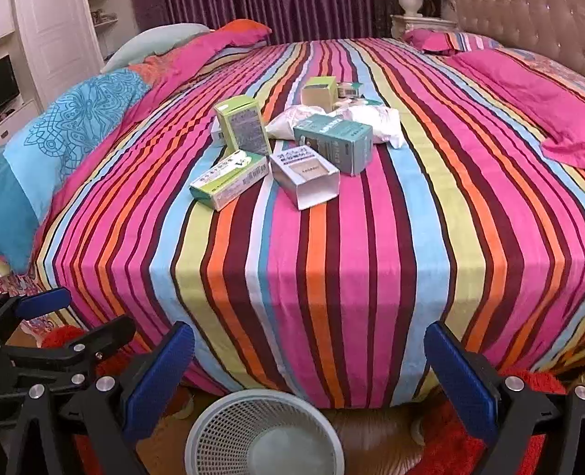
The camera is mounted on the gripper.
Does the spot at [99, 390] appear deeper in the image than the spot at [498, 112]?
No

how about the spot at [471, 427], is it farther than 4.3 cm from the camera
Yes

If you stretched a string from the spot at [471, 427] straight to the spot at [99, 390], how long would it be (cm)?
Around 12.3 cm.

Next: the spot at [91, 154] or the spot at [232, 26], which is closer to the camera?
That would be the spot at [91, 154].

